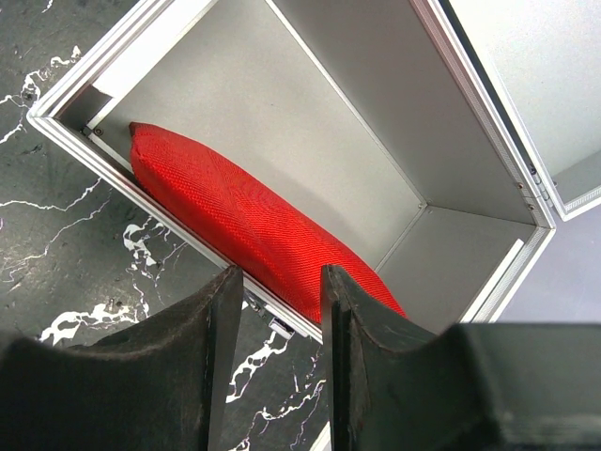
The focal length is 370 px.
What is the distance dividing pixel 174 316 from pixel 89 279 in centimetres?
18.3

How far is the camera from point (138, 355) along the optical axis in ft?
0.159

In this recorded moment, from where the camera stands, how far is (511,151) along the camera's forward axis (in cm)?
21.6

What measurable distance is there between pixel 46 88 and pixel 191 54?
0.281 ft

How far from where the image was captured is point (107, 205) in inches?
9.19

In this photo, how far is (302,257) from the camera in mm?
166

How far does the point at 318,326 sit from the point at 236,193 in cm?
7.5

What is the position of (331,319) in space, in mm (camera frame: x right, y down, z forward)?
(9, 26, 107)

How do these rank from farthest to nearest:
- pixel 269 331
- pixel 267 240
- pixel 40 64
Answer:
pixel 269 331
pixel 40 64
pixel 267 240

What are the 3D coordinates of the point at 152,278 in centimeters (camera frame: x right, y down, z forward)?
(-10.3, 3.4, 25.5)

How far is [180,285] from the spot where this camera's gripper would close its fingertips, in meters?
0.141

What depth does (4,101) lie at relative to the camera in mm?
201

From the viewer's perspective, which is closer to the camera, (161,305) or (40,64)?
(40,64)

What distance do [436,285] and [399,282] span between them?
0.035m

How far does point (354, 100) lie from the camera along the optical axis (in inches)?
11.15

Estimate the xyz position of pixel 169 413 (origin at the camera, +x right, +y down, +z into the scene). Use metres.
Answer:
(-0.022, 0.031, 0.062)

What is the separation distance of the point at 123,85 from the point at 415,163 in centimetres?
23.0

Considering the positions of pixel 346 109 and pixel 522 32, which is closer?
pixel 522 32

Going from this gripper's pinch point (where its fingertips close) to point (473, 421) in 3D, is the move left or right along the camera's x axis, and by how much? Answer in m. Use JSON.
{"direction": "right", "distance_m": 0.024}

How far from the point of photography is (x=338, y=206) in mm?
306

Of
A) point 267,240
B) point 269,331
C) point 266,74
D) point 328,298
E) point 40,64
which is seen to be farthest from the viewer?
point 269,331

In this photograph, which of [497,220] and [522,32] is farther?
[497,220]

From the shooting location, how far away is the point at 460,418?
0.120 ft

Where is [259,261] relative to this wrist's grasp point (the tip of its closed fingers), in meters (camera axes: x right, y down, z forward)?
(-0.009, -0.003, 0.007)

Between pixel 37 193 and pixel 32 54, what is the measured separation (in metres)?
0.077

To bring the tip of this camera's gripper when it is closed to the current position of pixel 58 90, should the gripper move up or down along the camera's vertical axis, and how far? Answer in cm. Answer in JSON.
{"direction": "up", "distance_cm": 6.1}

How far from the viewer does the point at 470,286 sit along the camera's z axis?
0.254 m
